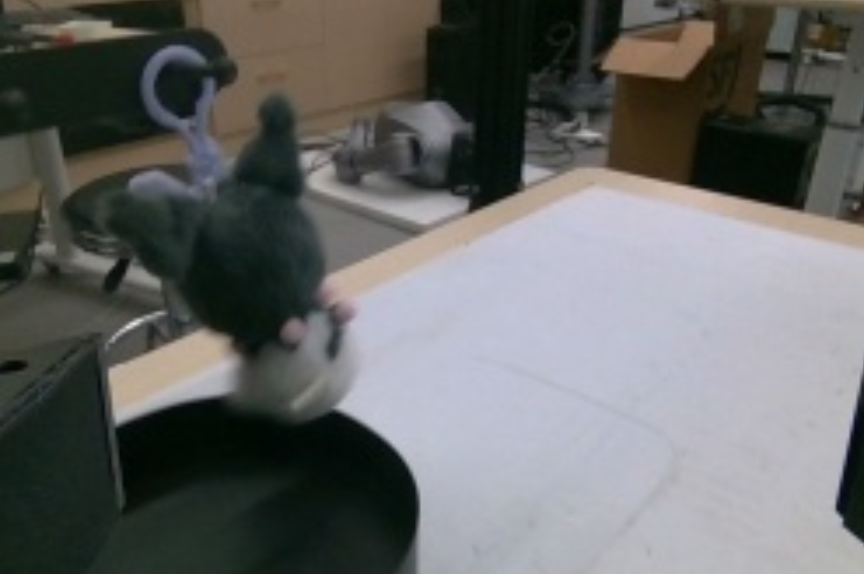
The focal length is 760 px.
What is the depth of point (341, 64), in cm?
326.3
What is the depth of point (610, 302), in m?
0.508
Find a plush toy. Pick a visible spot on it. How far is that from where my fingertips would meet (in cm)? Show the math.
Where the fingertips would meet: pixel (467, 375), depth ~ 11.4 cm
Plush toy: pixel (225, 243), depth ~ 28.5 cm
Forward = object depth - fingertip depth = 28.5 - 11.4 = 17.1 cm
Right of the fingertips ~ -7.6 cm
Down from the fingertips ~ -3.8 cm
Distance = sqrt(forward**2 + right**2 + down**2) = sqrt(17.1**2 + (-7.6)**2 + (-3.8)**2) = 19.1 cm
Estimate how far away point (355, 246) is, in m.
2.219
